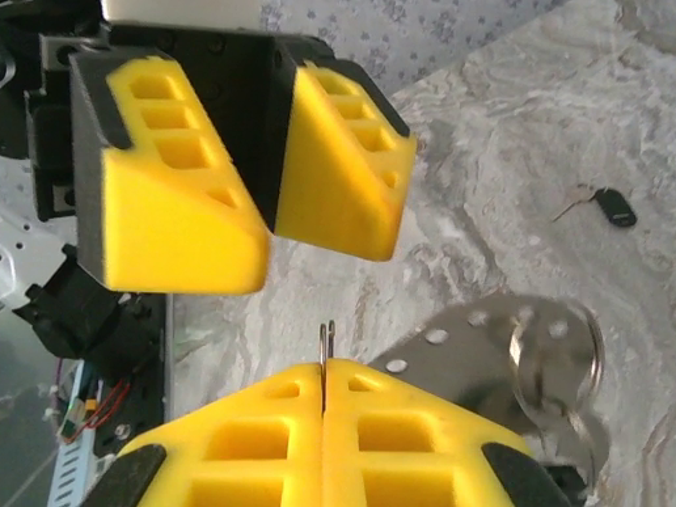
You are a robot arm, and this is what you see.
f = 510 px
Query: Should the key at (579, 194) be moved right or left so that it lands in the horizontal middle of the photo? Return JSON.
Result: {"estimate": "left"}
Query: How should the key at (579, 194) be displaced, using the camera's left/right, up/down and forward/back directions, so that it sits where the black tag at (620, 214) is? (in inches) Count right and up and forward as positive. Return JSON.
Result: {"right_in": 0.6, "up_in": -0.6, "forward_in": -1.6}
